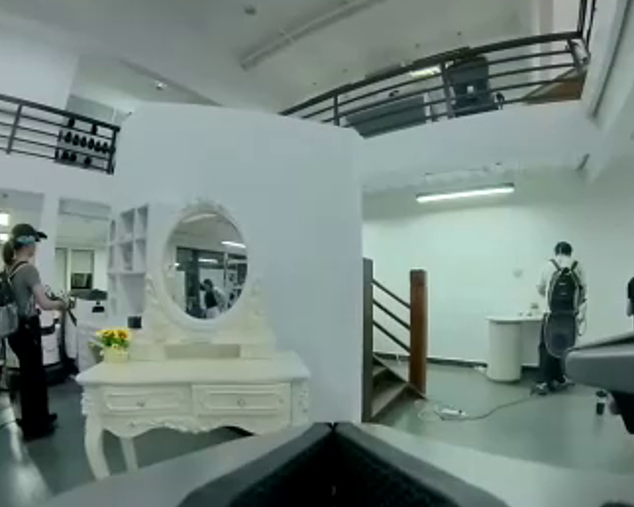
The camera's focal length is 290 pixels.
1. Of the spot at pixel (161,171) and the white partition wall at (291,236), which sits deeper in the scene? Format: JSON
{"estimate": "spot at pixel (161,171)"}
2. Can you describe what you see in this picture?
A white-walled room with an ornate white dressing table and oval mirror, a small staircase, railings above, and two people standing on either side.
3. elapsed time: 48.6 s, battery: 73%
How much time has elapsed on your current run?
48.6 s
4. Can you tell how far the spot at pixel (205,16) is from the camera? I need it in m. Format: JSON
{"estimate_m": 4.37}
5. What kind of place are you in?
An indoor room with an upper level
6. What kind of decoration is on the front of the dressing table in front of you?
Carved, scrolling ornament
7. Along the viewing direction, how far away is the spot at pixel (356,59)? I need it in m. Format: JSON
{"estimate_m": 5.80}
